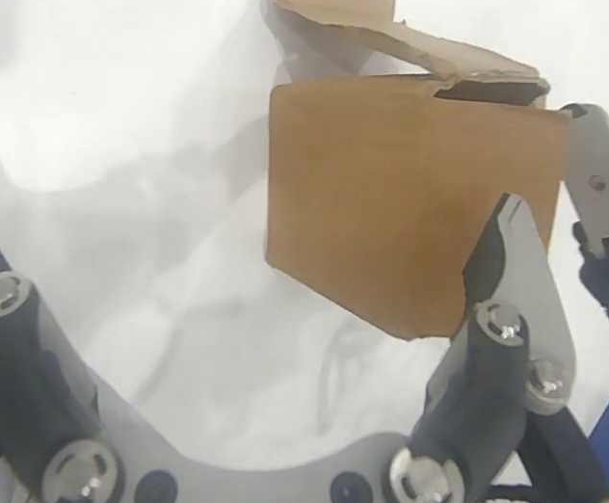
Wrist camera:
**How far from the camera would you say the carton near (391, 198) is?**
6.0in, roughly.

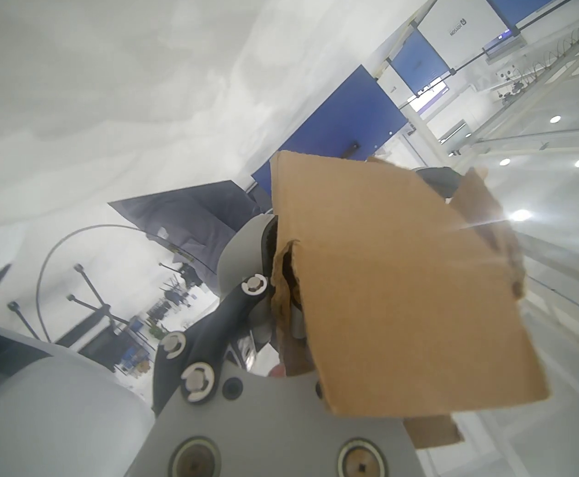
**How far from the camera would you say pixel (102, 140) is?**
4.4in, roughly.

